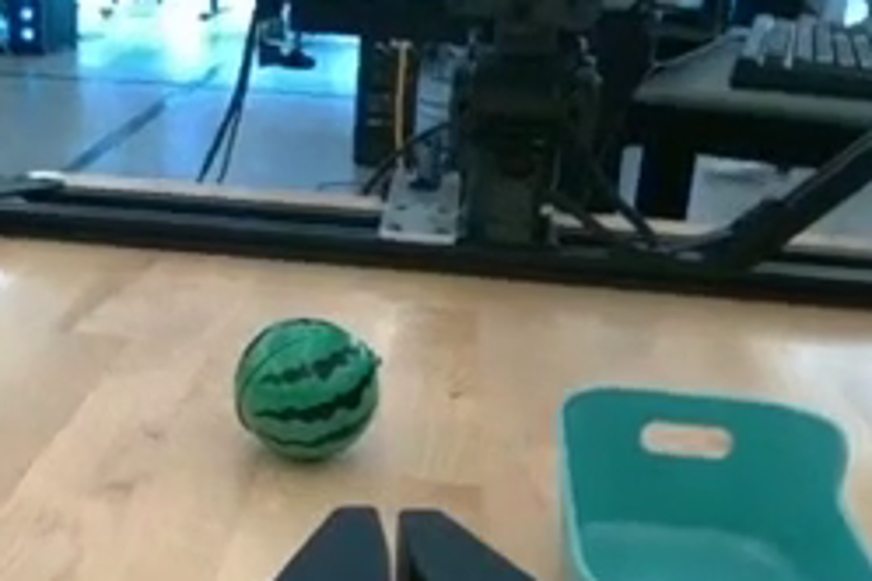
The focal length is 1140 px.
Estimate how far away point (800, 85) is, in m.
1.045
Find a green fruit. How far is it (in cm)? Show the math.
Pixel: (309, 386)
Endpoints: (236, 390), (376, 390)
Span in the image = 376 - 236 = 140 px
Real span ≈ 5.8 cm
Depth = focal length · real span / span in the image = 1140 · 5.8 / 140 = 47.2 cm
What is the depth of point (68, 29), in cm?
495.4
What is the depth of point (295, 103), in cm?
424.6
